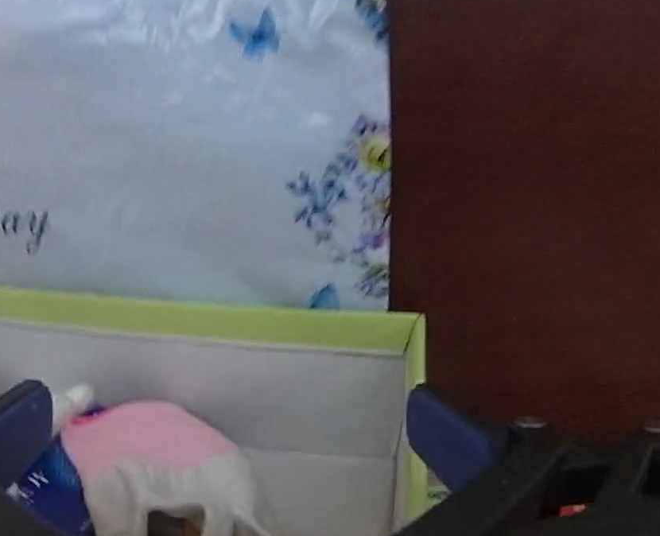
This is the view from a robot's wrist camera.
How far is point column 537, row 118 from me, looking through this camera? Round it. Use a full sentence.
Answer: Point column 537, row 118 is at a depth of 22 cm.
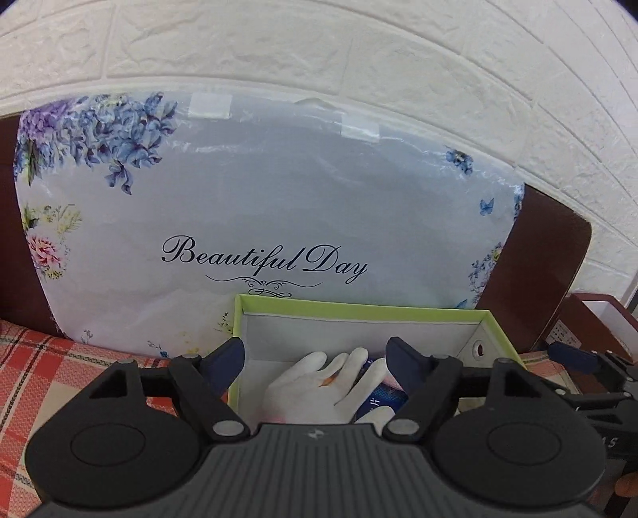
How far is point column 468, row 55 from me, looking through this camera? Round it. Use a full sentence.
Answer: Point column 468, row 55 is at a depth of 18 cm.
